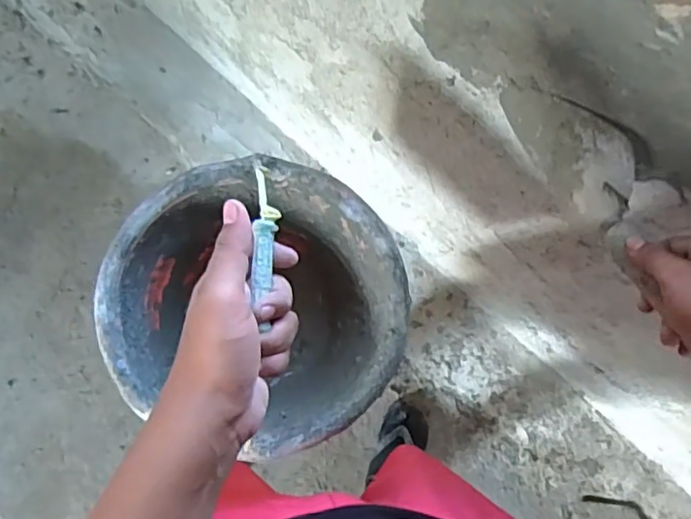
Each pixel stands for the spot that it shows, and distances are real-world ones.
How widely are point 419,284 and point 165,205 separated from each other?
0.832 m

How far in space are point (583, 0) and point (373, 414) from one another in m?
1.031

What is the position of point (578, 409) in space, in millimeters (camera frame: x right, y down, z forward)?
(507, 328, 1324)

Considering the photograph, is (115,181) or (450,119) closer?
(450,119)

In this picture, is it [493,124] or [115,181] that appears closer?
[493,124]

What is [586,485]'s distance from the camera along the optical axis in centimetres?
134.5

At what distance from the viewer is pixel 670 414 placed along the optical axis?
1032 millimetres

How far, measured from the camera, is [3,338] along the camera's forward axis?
1216 millimetres

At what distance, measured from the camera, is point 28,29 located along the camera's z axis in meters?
1.289

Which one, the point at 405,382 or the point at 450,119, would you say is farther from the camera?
the point at 405,382

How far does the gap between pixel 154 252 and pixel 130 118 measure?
816mm

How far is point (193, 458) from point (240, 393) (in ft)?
0.135

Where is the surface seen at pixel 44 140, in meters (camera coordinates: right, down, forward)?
(-0.664, -0.263, 1.278)

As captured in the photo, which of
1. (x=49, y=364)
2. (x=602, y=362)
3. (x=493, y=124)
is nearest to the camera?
(x=493, y=124)

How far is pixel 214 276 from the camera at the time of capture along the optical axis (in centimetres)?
32.3

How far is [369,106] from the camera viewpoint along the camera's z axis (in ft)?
2.891

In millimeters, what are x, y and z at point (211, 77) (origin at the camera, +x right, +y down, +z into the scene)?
(-294, -400, 1288)

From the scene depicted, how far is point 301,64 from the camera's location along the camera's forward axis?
3.036 feet

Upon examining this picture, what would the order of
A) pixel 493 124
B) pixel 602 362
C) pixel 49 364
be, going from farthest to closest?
pixel 49 364 → pixel 602 362 → pixel 493 124

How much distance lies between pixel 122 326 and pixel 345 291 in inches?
10.50

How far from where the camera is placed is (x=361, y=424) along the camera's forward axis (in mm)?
1316

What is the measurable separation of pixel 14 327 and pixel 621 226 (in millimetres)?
1186

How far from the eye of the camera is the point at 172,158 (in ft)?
4.327
